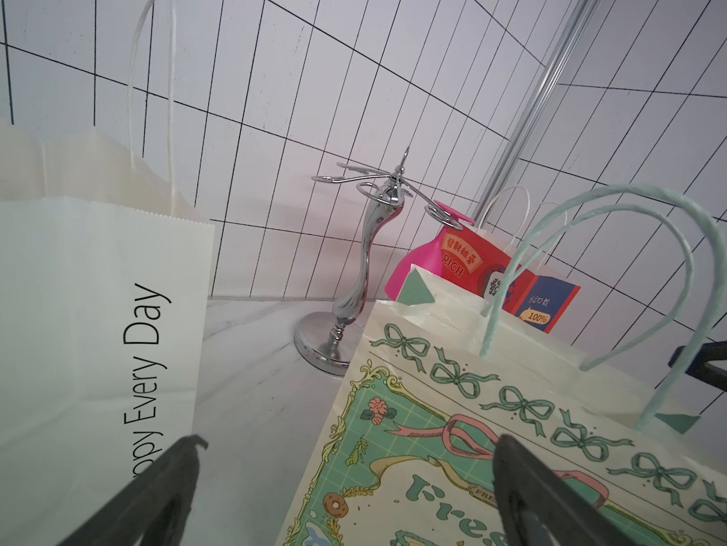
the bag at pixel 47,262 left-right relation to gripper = left
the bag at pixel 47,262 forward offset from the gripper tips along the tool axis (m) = 0.06
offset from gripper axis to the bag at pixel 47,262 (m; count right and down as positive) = -0.13, -0.03
